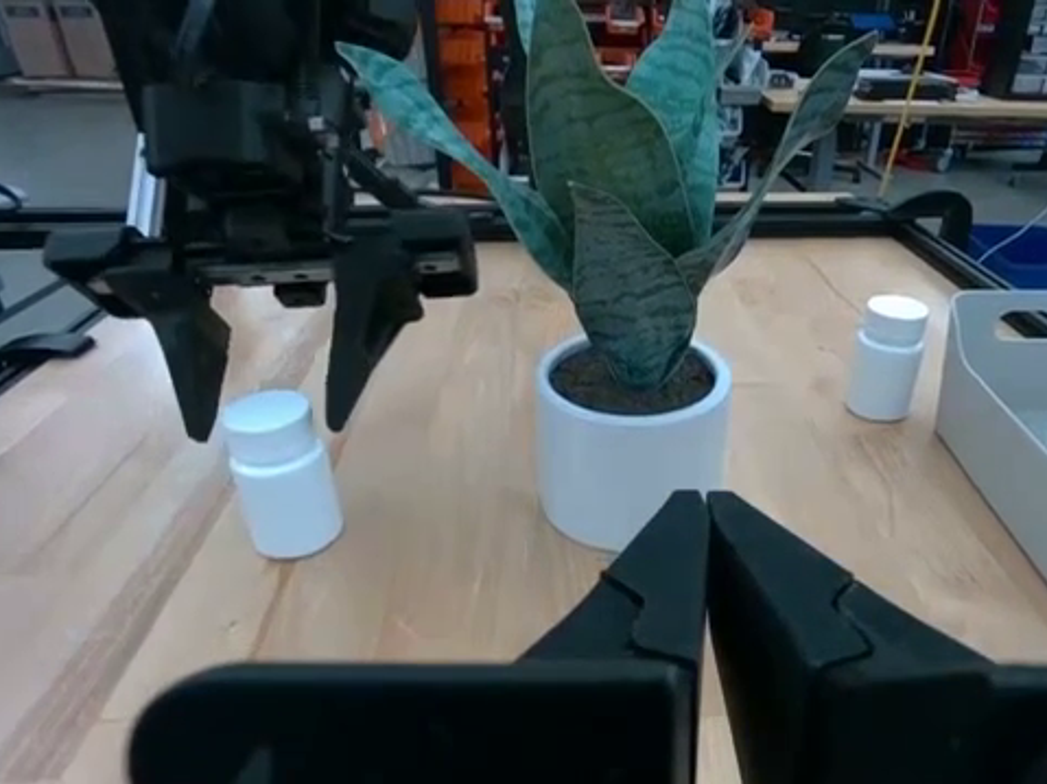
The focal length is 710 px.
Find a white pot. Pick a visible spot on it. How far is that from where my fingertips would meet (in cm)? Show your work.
Where the fingertips would meet: pixel (699, 514), depth ≈ 10.9 cm
White pot: pixel (632, 446), depth ≈ 30.6 cm
Ahead = object depth − fingertip depth = 30.6 − 10.9 = 19.7 cm
Right of the fingertips ≈ -1.0 cm
Down from the fingertips ≈ 0.4 cm
Straight-line distance = √(ahead² + right² + down²) = √(19.7² + (-1.0)² + 0.4²) = 19.7 cm
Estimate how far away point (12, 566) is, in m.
0.320
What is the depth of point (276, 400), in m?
0.315
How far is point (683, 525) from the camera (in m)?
0.090
